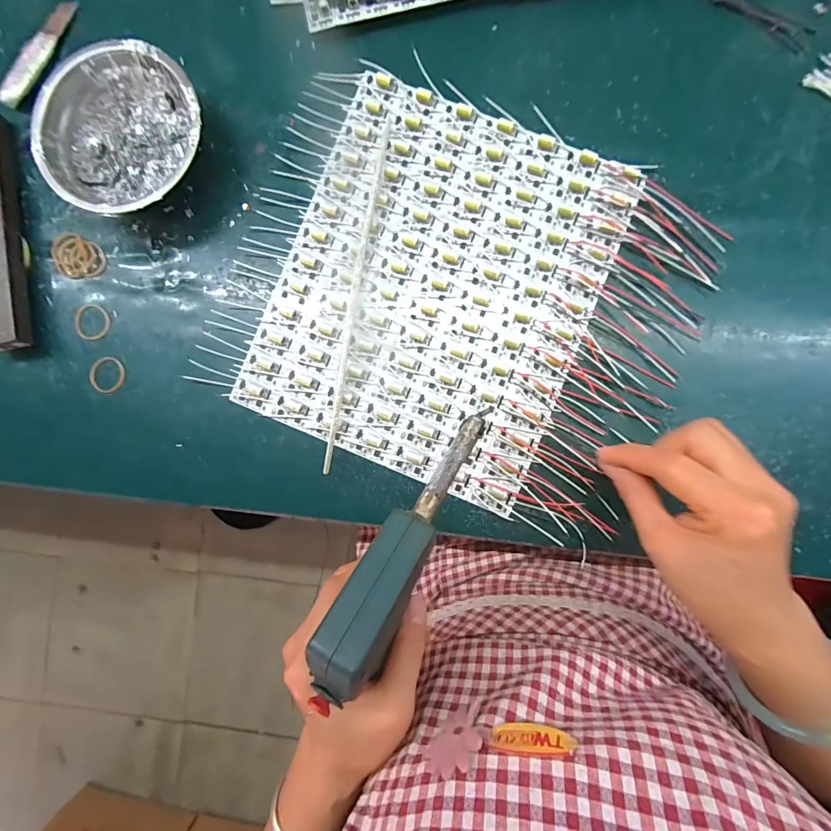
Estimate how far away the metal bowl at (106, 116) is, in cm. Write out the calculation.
Edges: (116, 39), (116, 215)
Real size: about 14.1 cm
Size in pixels = 215 - 39 = 176 px
Focal length: about 390 px
Depth = focal length * real size / size in pixels = 390 * 14.1 / 176 = 31.2 cm
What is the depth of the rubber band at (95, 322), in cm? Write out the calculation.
Edges: (73, 322), (112, 322)
Real size: about 3.3 cm
Size in pixels = 112 - 73 = 39 px
Depth = focal length * real size / size in pixels = 390 * 3.3 / 39 = 33.0 cm
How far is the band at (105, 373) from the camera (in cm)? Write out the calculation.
Edges: (88, 375), (126, 375)
Real size: about 3.3 cm
Size in pixels = 126 - 88 = 38 px
Depth = focal length * real size / size in pixels = 390 * 3.3 / 38 = 33.9 cm
